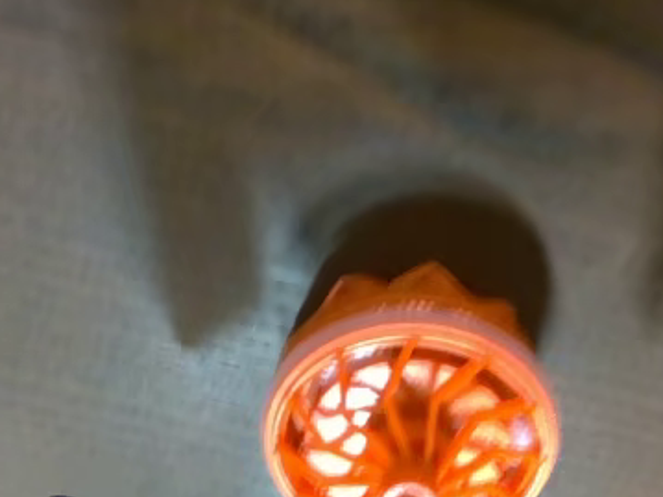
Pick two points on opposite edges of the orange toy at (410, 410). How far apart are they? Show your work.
True size ≈ 4.7 cm
Edges: (263, 432), (545, 390)
Size in the image = √((545 − 263)² + (432 − 390)²) = 285 px
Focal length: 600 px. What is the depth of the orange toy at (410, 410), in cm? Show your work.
Depth = focal length × true size ÷ size in the image = 600 × 4.7 ÷ 285 = 9.9 cm
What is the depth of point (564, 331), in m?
0.117
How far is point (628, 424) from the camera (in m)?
0.127
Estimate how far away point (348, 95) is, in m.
0.099
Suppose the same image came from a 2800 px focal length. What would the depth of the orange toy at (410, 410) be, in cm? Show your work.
Depth = focal length × true size ÷ size in the image = 2800 × 4.7 ÷ 285 = 46.2 cm
